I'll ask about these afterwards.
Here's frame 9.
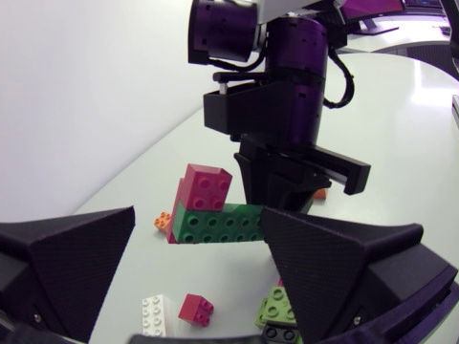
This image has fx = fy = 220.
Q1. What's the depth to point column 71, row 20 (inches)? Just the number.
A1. 16.9

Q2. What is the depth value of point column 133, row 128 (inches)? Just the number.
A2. 27.2

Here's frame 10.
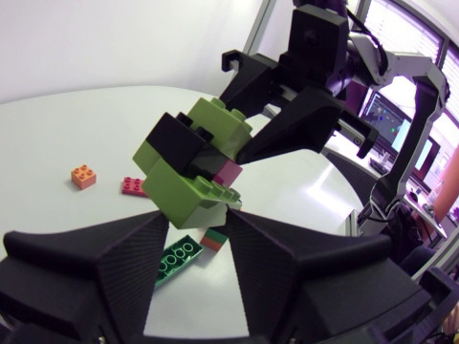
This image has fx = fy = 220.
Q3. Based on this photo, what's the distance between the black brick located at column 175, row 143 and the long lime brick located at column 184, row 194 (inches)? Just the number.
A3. 1.0

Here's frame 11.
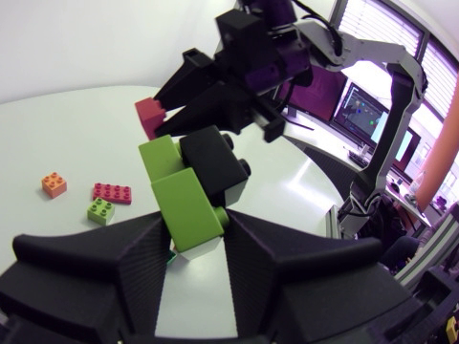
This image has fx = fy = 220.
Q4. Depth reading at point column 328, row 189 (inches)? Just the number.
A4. 28.4

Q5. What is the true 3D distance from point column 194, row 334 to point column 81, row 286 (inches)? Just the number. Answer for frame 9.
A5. 8.1

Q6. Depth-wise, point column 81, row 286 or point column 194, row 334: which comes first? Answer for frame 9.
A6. point column 81, row 286

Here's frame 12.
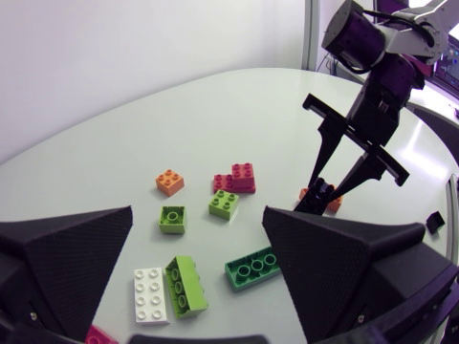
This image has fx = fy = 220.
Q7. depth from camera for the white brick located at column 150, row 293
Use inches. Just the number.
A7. 7.4

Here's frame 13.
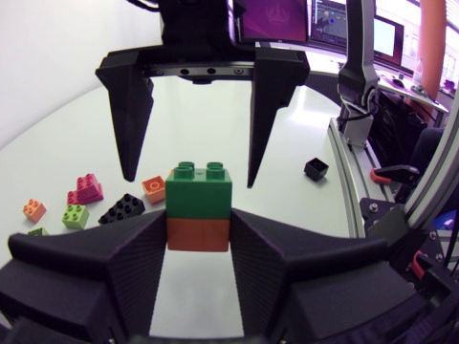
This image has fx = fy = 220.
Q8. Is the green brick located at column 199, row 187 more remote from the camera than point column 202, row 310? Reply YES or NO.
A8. NO.

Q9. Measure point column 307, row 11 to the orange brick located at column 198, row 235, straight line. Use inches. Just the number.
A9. 70.6

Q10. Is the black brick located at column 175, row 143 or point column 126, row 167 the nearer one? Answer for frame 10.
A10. black brick located at column 175, row 143

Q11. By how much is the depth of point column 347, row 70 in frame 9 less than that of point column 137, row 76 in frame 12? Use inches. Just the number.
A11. 16.2

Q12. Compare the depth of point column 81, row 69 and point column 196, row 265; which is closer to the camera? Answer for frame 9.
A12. point column 196, row 265

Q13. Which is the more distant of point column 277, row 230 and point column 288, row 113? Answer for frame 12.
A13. point column 288, row 113

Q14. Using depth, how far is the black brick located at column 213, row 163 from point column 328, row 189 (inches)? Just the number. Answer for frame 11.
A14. 28.5

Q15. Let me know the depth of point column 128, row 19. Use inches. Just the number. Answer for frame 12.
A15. 18.3

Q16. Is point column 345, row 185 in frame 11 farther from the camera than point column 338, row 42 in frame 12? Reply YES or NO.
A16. YES.

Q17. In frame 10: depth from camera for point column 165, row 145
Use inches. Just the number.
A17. 4.0

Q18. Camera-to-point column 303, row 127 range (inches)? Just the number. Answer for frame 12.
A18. 19.2

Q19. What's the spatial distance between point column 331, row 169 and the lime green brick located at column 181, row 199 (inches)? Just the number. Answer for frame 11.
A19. 67.2

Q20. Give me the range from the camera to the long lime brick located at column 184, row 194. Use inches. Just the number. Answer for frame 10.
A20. 3.7

